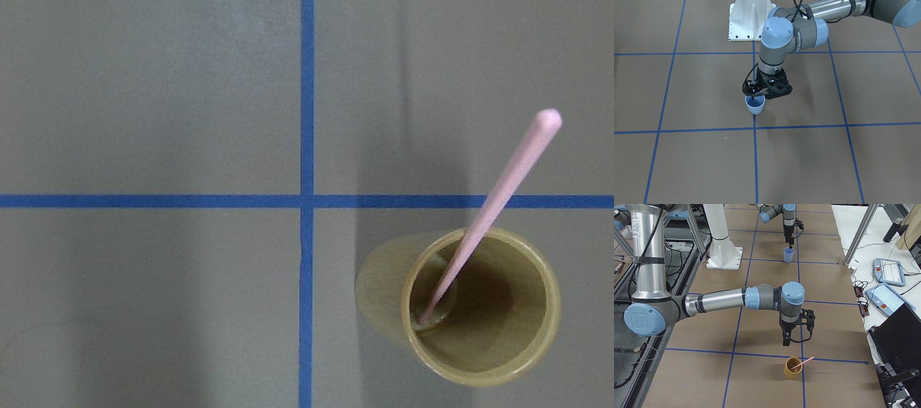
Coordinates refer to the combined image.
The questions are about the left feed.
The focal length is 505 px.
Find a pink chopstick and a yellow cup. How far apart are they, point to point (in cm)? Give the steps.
Pink chopstick: at (485, 220), depth: about 23.2 cm
Yellow cup: at (492, 344), depth: about 29.2 cm
Gap across the image: about 7.5 cm
Depth gap = 29.2 - 23.2 = 6.0 cm
Straight-line distance = sqrt(gap across the image^2 + depth gap^2) = sqrt(7.5^2 + 6.0^2) = 9.6 cm
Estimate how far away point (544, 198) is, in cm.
38.8
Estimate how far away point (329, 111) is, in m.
0.383
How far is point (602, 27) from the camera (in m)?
0.387
